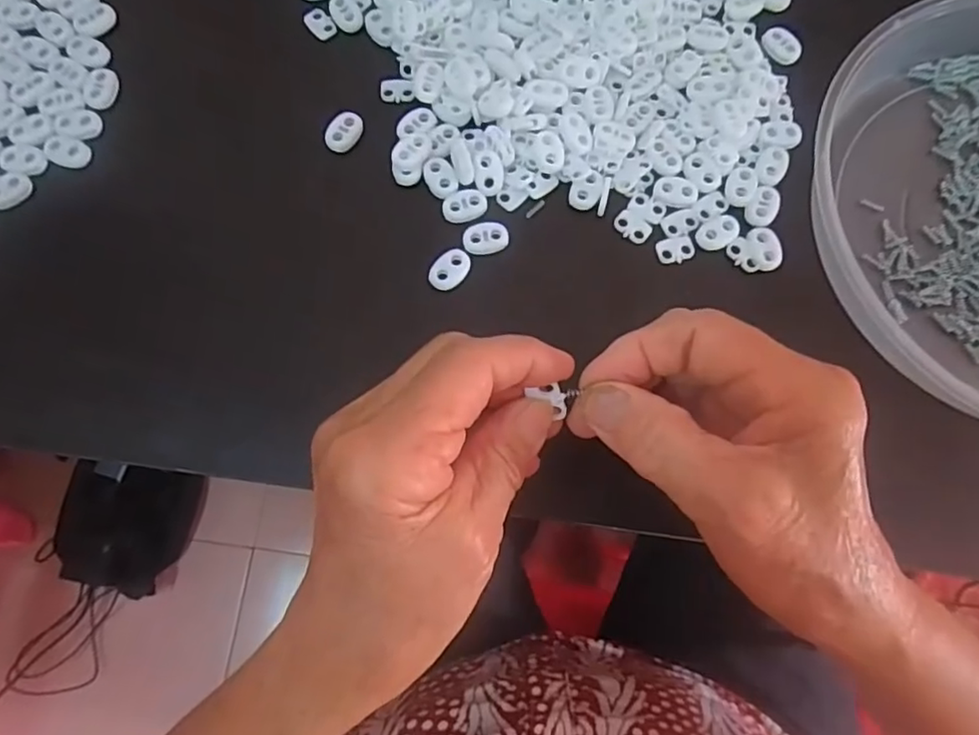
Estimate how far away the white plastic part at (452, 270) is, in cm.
30.3
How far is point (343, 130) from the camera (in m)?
0.316
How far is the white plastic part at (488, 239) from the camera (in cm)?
30.9
